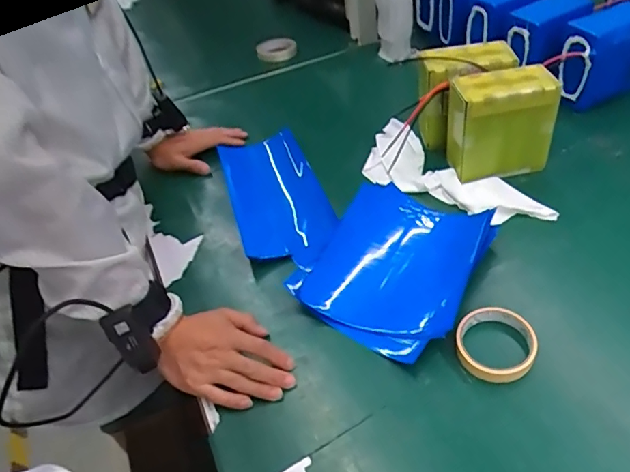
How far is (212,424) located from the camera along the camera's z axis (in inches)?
21.24

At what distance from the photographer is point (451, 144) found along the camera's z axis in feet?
2.542

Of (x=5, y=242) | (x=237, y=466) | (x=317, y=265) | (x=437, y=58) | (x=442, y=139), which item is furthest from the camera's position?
(x=442, y=139)

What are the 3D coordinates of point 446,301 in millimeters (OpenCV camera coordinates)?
(159, 79, 596)

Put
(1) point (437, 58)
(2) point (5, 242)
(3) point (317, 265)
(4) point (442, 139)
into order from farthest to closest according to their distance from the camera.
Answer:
(4) point (442, 139), (1) point (437, 58), (3) point (317, 265), (2) point (5, 242)

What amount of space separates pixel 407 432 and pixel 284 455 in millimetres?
124

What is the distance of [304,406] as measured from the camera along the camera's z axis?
1.771 feet

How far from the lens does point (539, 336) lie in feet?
1.804

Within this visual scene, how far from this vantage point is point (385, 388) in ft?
1.760

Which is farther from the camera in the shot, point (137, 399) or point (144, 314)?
point (137, 399)

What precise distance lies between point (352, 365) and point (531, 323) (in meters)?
0.213

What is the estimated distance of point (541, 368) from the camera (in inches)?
20.74

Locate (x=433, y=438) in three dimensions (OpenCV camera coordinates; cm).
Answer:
(11.7, 20.0, 48.9)

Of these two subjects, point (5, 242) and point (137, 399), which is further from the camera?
point (137, 399)

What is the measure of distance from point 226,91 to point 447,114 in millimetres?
484

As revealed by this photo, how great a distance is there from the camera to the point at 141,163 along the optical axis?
875 mm

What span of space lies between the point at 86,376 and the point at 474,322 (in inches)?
19.06

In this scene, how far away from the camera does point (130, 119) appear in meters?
0.613

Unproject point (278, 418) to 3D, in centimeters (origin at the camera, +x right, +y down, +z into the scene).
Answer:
(-3.8, 19.3, 53.6)

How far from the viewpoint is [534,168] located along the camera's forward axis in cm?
74.9

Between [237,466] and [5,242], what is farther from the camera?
[237,466]

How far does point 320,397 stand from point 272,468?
0.278 feet

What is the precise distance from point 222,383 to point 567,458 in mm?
354
